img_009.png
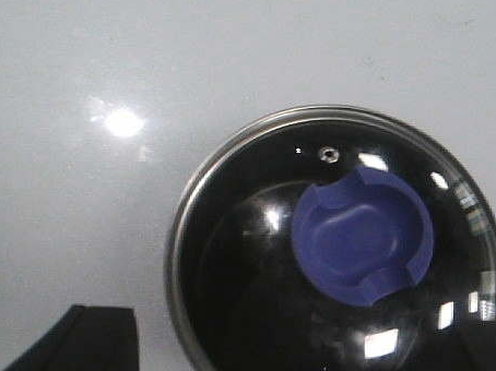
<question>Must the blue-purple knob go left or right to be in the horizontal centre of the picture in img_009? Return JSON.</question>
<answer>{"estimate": "left"}</answer>
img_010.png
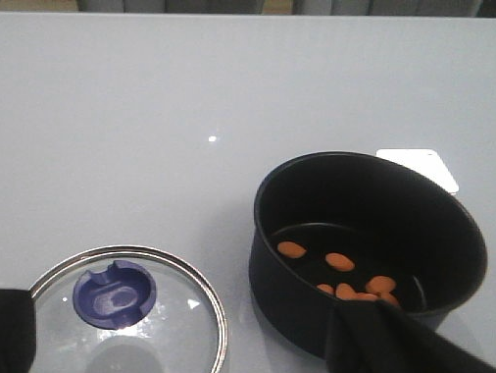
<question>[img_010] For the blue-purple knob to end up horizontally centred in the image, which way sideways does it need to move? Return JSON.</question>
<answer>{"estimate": "right"}</answer>
